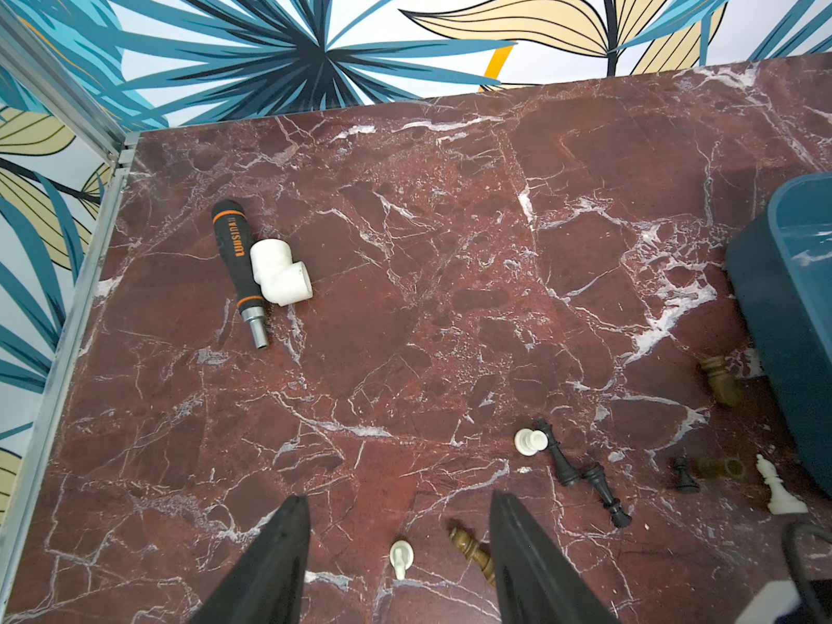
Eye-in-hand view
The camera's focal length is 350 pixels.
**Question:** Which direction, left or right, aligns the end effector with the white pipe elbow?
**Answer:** Left.

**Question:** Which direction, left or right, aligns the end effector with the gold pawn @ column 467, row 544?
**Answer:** Right.

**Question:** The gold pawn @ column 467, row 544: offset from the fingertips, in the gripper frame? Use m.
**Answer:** Right by 0.051 metres, down by 0.174 metres, forward by 0.095 metres.

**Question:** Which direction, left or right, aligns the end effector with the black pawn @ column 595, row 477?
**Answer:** Right.

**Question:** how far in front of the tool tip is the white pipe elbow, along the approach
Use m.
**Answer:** About 0.238 metres.

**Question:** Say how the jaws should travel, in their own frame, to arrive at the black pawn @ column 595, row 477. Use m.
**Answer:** Right by 0.149 metres, down by 0.137 metres, forward by 0.119 metres.

